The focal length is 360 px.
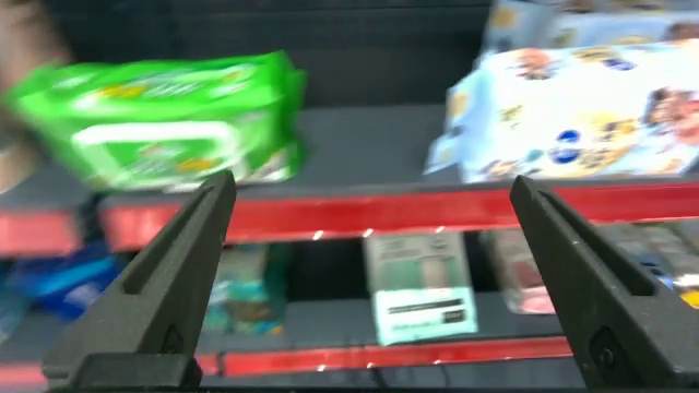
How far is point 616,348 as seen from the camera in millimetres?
79

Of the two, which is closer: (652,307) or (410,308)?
(652,307)

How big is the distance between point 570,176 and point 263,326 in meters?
0.505

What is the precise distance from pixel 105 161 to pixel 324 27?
0.351 m

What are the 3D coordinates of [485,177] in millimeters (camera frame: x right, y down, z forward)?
(123, -24, 338)

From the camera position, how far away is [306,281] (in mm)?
706

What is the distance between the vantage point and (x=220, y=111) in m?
0.267

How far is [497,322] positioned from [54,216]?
26.28 inches

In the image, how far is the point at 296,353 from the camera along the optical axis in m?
0.610

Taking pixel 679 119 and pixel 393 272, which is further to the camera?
pixel 393 272

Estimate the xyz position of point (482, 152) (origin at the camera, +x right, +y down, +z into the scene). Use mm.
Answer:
(114, -45, 320)

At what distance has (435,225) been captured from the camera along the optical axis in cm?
35.4

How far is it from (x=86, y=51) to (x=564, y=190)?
2.093 feet

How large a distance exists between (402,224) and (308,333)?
37.4cm

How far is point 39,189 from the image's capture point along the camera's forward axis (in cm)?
32.6

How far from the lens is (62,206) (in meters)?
0.316

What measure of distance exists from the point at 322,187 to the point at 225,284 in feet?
0.842

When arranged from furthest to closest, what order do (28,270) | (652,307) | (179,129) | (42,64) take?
(28,270), (42,64), (179,129), (652,307)

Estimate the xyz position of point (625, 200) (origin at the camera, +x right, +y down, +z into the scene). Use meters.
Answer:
(0.257, -0.003, 0.343)

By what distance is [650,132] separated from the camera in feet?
0.983

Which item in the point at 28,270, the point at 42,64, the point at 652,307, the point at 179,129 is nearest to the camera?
the point at 652,307

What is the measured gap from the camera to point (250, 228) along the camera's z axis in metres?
0.342

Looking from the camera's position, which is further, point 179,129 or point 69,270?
point 69,270
